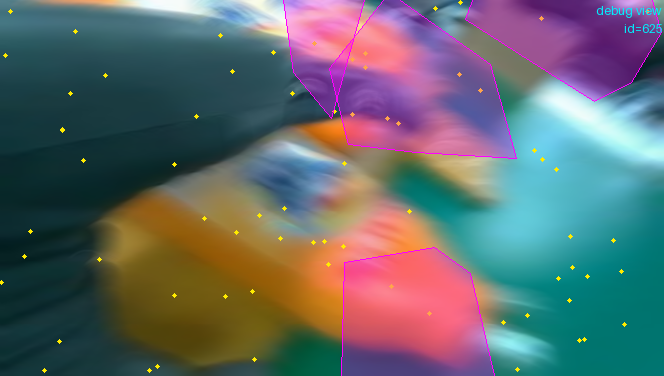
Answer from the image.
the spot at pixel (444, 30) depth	30 inches.
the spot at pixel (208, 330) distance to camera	7 inches.
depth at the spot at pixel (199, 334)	7 inches.
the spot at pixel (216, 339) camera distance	7 inches.
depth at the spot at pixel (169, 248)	8 inches.
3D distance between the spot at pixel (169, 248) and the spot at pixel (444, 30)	30 inches.
